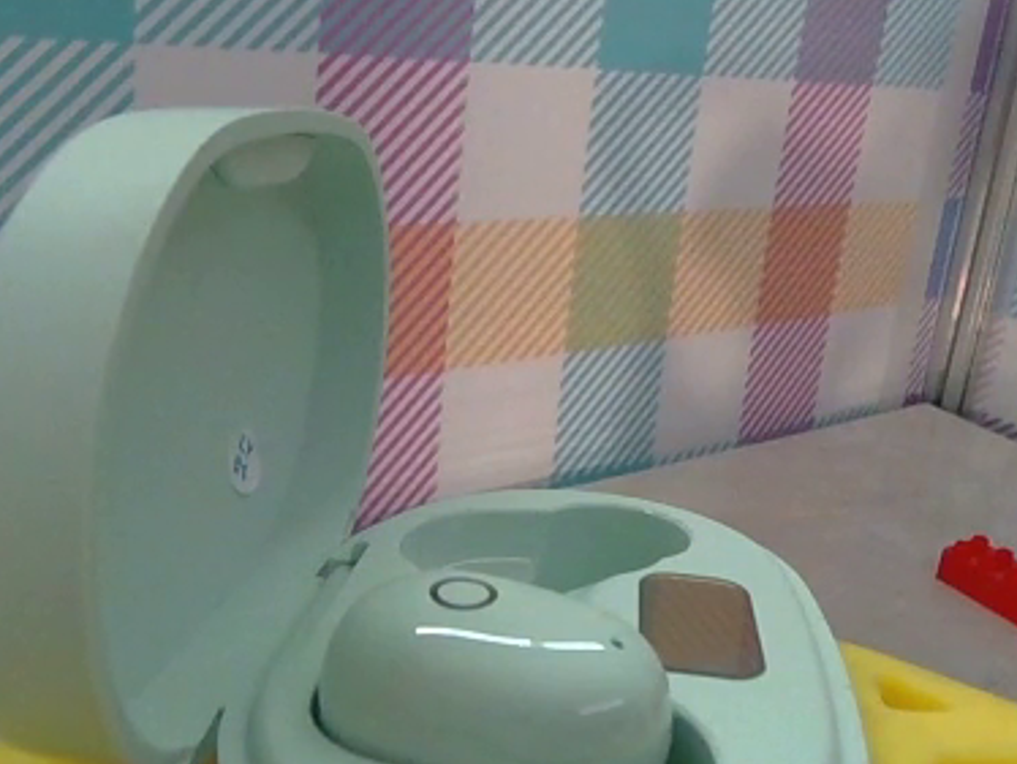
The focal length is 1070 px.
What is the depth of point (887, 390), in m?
0.912
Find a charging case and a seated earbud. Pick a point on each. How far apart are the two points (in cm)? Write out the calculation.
Charging case: pixel (167, 384), depth ≈ 7.0 cm
Seated earbud: pixel (512, 689), depth ≈ 5.8 cm
Gap in the image plane ≈ 2.8 cm
Depth gap = 7.0 - 5.8 = 1.2 cm
Total distance = √(gap in the image plane² + depth gap²) = √(2.8² + 1.2²) = 3.0 cm
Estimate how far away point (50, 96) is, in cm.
45.3
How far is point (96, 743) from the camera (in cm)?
5.5
